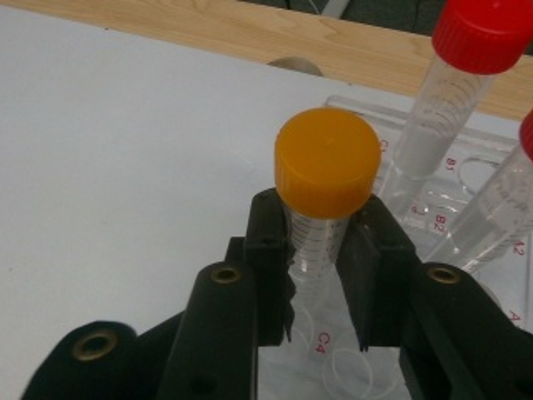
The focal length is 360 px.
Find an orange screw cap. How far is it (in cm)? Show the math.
Position in the image: (328, 149)
Edge pixels: (327, 109), (327, 219)
Apparent size = 219 − 109 = 110 px
Actual size ≈ 1.8 cm
Depth = focal length × actual size ÷ apparent size = 360 × 1.8 ÷ 110 = 5.9 cm
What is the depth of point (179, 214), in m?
0.20
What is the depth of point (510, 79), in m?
0.27
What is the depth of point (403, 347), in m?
0.07
